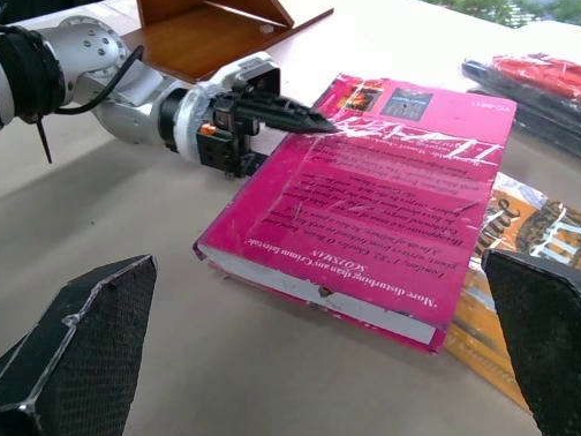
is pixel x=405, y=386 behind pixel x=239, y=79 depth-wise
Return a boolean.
false

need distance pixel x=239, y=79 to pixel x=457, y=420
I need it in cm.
26.6 cm

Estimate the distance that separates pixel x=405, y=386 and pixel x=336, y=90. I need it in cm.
23.5 cm

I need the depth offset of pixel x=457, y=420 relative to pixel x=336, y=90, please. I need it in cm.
-14.5 cm

